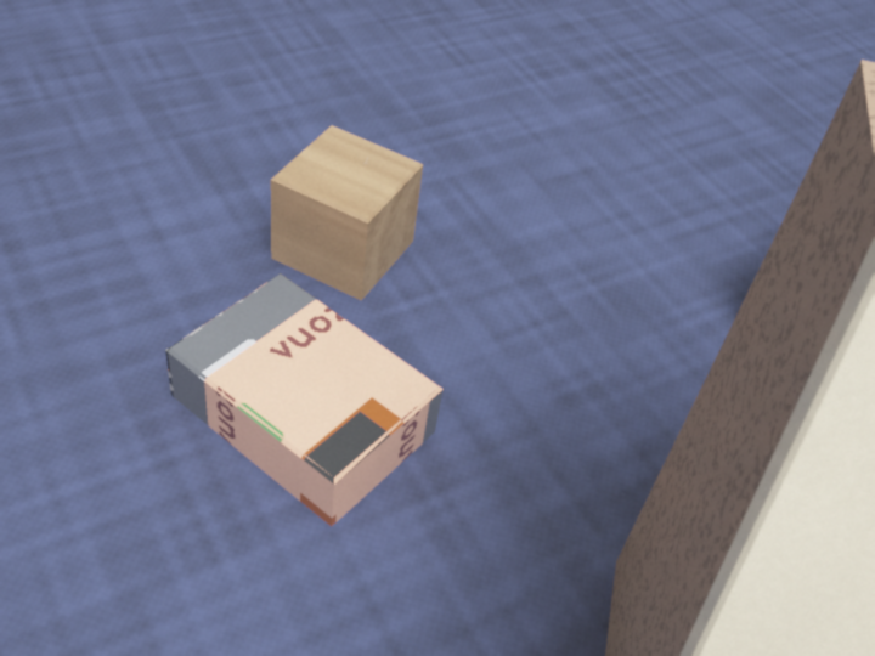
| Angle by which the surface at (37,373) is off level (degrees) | 0 |
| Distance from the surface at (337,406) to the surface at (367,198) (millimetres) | 59 |
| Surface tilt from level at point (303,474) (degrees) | 90 |
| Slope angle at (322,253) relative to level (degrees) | 90 |
